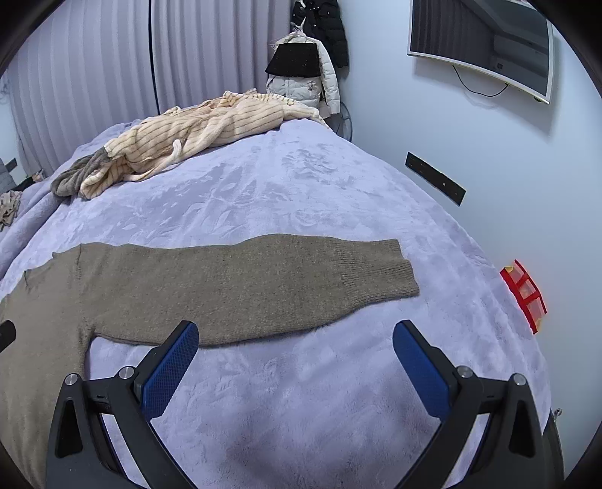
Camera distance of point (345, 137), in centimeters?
159.1 centimetres
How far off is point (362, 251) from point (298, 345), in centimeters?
12.0 centimetres
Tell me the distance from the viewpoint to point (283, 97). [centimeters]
70.5 centimetres
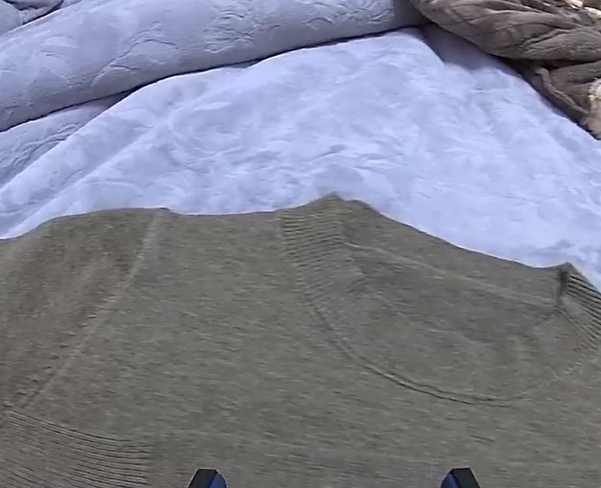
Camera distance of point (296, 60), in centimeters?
43.4 centimetres
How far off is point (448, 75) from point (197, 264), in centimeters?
31.9 centimetres
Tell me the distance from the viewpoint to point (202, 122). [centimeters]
34.6 centimetres
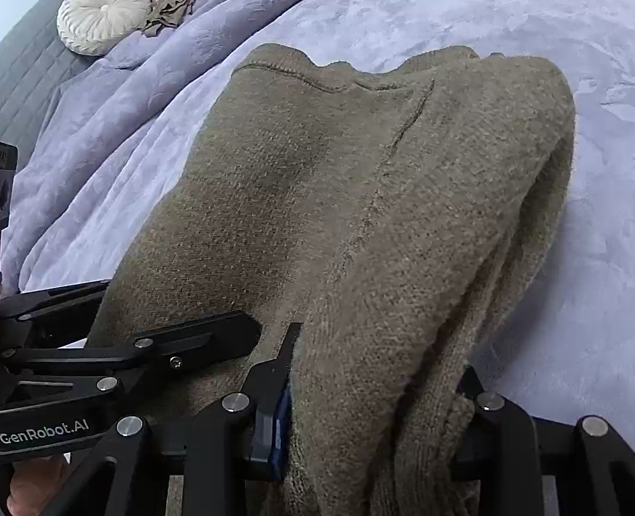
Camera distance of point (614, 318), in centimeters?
12.0 centimetres
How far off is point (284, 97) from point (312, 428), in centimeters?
16.3 centimetres
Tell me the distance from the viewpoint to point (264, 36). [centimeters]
45.2 centimetres
